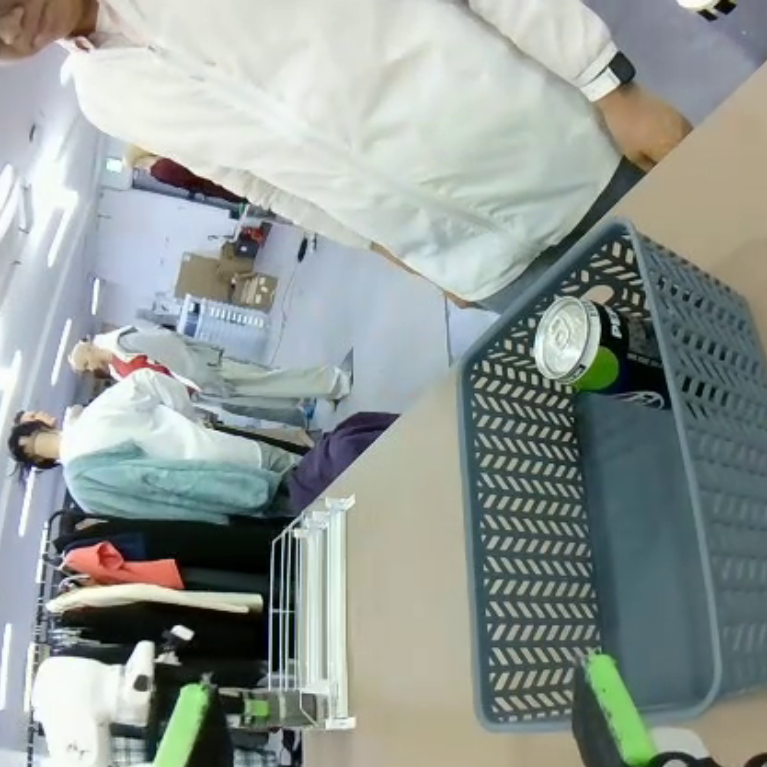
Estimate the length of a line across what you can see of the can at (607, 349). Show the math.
Actual size ≈ 6.0 cm
Edge pixels: (598, 393), (615, 312)
Size in the image = √((615 − 598)² + (393 − 312)²) = 83 px
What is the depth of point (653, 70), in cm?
166.0
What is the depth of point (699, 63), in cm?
149.3
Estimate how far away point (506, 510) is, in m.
0.52
